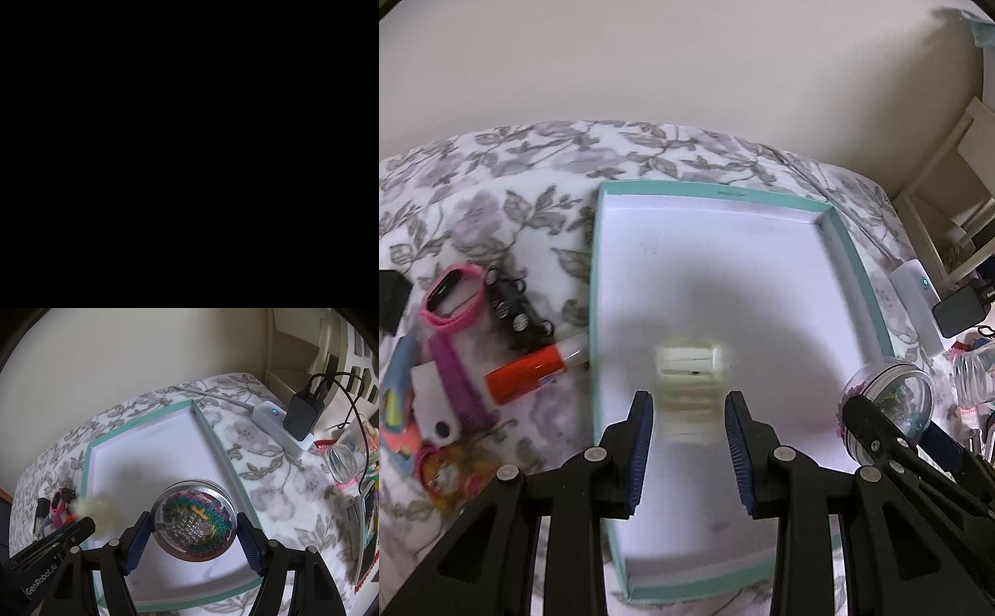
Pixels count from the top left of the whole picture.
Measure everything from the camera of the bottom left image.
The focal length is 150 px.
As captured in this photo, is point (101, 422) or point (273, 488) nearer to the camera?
point (273, 488)

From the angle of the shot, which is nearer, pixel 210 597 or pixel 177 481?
pixel 210 597

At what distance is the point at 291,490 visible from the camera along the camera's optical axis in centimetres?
16.6

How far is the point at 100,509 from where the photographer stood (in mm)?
194

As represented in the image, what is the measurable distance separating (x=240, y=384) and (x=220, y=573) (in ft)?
1.269

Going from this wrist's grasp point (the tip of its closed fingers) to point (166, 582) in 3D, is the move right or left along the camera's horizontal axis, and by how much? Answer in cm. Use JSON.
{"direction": "left", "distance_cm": 3.2}

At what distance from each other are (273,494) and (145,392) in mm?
403

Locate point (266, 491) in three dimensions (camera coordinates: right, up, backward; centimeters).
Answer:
(9.7, -2.2, -17.3)

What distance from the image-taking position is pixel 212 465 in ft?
0.659

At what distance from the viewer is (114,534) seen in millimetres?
173

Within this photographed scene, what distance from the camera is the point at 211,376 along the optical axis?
355mm

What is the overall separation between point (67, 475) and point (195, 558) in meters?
0.342

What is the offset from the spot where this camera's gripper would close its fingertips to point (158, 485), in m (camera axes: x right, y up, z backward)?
(-0.047, 0.022, -0.069)

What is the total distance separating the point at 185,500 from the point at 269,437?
0.621 ft

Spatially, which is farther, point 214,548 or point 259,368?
point 259,368

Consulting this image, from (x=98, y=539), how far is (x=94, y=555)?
148 millimetres

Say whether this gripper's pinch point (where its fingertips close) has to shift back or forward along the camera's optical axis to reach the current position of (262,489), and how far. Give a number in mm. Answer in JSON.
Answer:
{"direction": "forward", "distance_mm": 46}

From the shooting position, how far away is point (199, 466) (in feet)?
0.666

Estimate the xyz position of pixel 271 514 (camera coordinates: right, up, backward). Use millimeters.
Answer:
(98, -49, -158)

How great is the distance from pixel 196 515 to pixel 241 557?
91 millimetres

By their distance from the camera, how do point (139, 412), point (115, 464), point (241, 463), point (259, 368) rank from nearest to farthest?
point (241, 463)
point (115, 464)
point (139, 412)
point (259, 368)

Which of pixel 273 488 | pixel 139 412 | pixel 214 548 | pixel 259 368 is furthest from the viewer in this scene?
pixel 259 368

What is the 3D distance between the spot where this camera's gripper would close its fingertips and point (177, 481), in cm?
7.7

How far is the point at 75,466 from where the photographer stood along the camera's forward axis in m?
0.257

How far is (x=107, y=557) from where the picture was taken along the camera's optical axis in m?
0.059

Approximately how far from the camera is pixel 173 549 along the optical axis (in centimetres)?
10.5

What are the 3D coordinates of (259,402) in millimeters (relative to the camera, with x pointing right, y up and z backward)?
(142, 153, -258)
